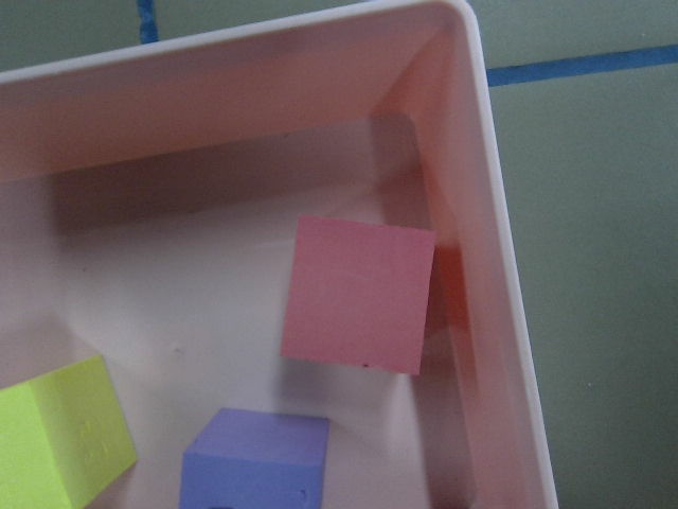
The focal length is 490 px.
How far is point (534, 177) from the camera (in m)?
0.271
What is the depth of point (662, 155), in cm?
26.9
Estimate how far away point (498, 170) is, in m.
0.171
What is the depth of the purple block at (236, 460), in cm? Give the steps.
True size ≈ 6.1 cm
Edge pixels: (184, 457), (323, 466)
Size in pixels = √((323 − 184)² + (466 − 457)²) = 139 px
Depth = focal length × true size ÷ size in pixels = 490 × 6.1 ÷ 139 = 21.5 cm
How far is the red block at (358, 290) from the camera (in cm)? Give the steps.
True size ≈ 6.2 cm
Edge pixels: (349, 364), (368, 223)
Size in pixels = √((368 − 349)² + (364 − 223)²) = 142 px
Depth = focal length × true size ÷ size in pixels = 490 × 6.2 ÷ 142 = 21.4 cm
